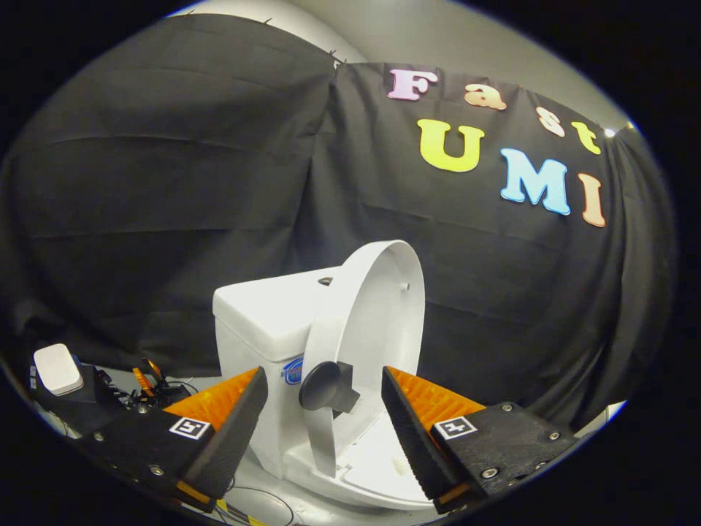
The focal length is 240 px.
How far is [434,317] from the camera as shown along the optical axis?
1.009 metres

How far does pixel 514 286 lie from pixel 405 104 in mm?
1233

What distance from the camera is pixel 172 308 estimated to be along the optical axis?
0.659 metres

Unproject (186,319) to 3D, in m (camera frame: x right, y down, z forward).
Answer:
(-0.593, 0.232, 0.699)

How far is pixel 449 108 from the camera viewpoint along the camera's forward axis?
3.253 feet

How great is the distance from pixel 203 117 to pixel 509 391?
1981 mm

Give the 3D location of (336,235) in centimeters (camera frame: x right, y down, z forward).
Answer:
(-6.5, -14.6, 109.9)

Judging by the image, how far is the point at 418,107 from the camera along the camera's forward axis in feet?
3.424

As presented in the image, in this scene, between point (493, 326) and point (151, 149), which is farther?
point (493, 326)

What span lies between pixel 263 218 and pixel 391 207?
572 mm

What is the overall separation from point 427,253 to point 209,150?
1017 mm

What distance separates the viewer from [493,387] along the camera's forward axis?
899 millimetres

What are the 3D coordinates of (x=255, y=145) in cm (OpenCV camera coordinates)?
(-37.7, -55.8, 81.4)

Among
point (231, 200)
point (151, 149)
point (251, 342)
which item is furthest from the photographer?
point (231, 200)

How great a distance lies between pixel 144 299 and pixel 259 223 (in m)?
0.565

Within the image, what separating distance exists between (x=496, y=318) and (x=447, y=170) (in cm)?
81.6

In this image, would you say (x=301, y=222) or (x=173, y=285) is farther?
(x=301, y=222)

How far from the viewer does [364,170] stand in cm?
108.4

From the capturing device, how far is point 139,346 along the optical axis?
0.544 meters

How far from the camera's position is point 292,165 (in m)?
0.988

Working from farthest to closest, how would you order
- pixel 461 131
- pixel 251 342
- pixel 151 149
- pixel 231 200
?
pixel 461 131 > pixel 231 200 > pixel 151 149 > pixel 251 342

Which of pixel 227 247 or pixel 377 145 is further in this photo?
pixel 377 145

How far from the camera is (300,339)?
0.203 metres
